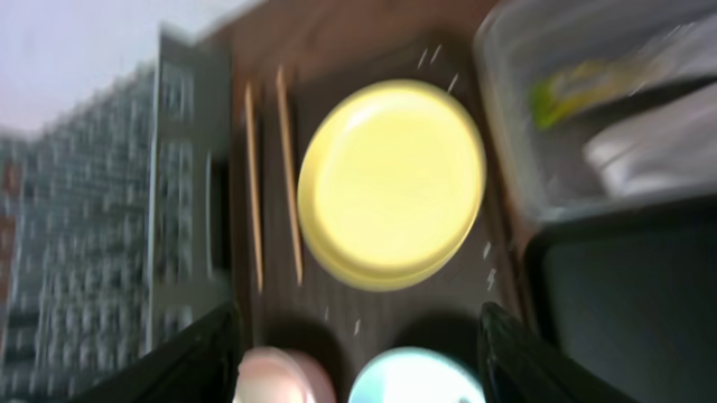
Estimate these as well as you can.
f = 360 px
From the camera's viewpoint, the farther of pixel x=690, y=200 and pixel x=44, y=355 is pixel x=44, y=355.
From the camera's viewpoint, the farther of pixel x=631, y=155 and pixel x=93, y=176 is pixel x=93, y=176.
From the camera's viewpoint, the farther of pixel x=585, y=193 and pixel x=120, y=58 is pixel x=120, y=58.
